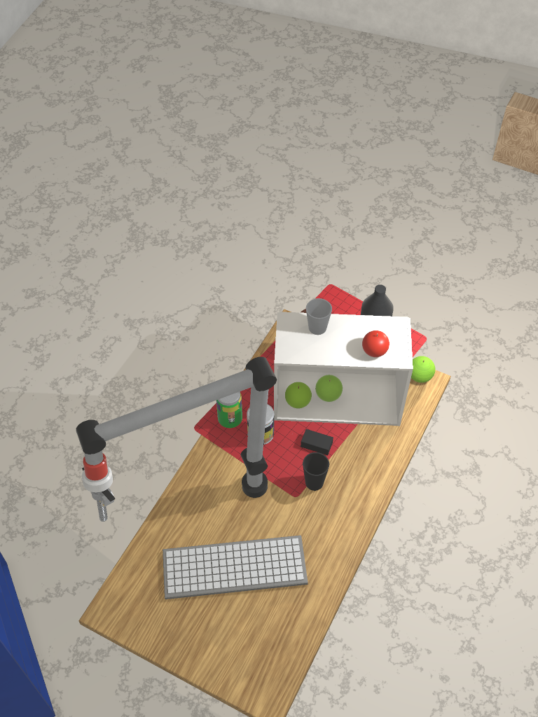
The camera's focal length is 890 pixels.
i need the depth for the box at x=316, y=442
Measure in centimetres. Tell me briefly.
Looks like 244 cm.

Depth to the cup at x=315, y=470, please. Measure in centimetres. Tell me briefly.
The depth is 239 cm.

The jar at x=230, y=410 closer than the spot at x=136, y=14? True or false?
true

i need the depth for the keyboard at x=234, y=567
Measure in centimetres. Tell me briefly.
It's roughly 224 cm from the lens.

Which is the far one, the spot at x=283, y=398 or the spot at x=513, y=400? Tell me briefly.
The spot at x=513, y=400, by depth.

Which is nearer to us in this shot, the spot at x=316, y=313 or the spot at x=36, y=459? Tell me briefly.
The spot at x=316, y=313 sits closer.

